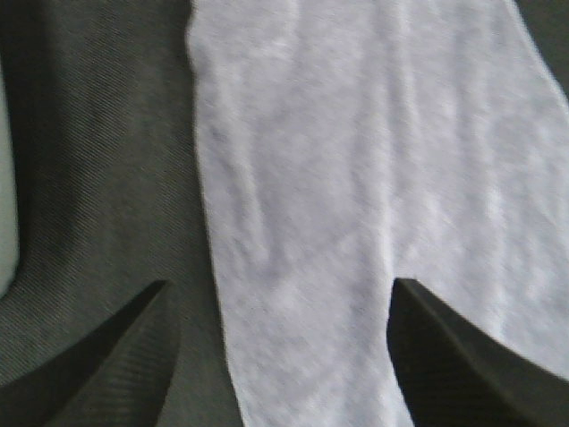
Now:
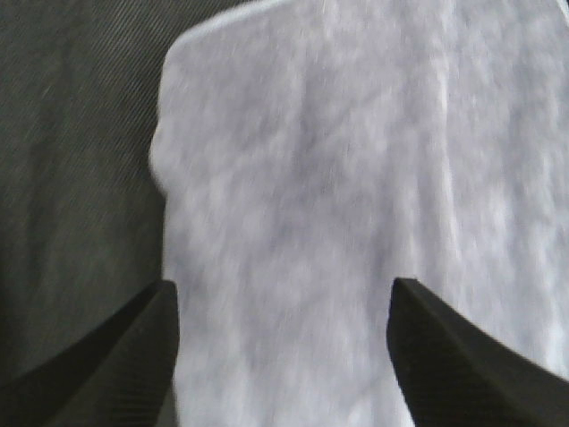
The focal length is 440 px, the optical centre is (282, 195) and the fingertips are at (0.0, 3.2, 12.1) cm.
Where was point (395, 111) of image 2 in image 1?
[368, 30]
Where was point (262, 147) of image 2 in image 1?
[270, 45]
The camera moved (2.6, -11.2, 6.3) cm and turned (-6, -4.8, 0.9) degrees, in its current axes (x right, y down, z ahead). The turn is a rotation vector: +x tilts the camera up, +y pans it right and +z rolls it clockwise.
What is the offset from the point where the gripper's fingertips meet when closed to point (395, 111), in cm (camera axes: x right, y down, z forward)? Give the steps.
In image 1: (368, 30)
Lens distortion: small
With the camera's turn undone = (368, 30) rotated by (6, 4.8, -0.9) degrees = (409, -31)
Parallax in y = -31 - 111 = -142 px
Pixels from centre = -31 - 195 = -226 px
Depth = (focal length · move down - pixels from centre · move ahead) / parallax = (440 · (-11.2) - (-226) · 6.3) / (-142) = (-4928 - (-1423.8)) / (-142) = -3504.2 / (-142) = 24.7 cm
Right of the camera = (x - centre x) · depth / focal length = (395 - 282) · 24.7 / 440 = 6.3 cm
Down from the camera = (y - centre y) · depth / focal length = (111 - 195) · 24.7 / 440 = -4.7 cm
Offset = (right, down, depth) - fingertips = (6.3, -4.7, 24.7) - (0.0, 3.2, 12.1) = (6.3, -7.9, 12.6) cm
Would the fingertips close on that exact spot? no
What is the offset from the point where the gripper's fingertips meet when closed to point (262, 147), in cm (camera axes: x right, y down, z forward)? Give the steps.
In image 1: (270, 45)
Lens distortion: small
With the camera's turn undone = (270, 45) rotated by (6, 4.8, -0.9) degrees = (304, -9)
Parallax in y = -9 - 147 = -156 px
Pixels from centre = -9 - 195 = -204 px
Depth = (focal length · move down - pixels from centre · move ahead) / parallax = (440 · (-11.2) - (-204) · 6.3) / (-156) = (-4928 - (-1285.2)) / (-156) = -3642.8 / (-156) = 23.4 cm
Right of the camera = (x - centre x) · depth / focal length = (262 - 282) · 23.4 / 440 = -1.1 cm
Down from the camera = (y - centre y) · depth / focal length = (147 - 195) · 23.4 / 440 = -2.6 cm
Offset = (right, down, depth) - fingertips = (-1.1, -2.6, 23.4) - (0.0, 3.2, 12.1) = (-1.1, -5.8, 11.3) cm
Would the fingertips close on that exact spot? no
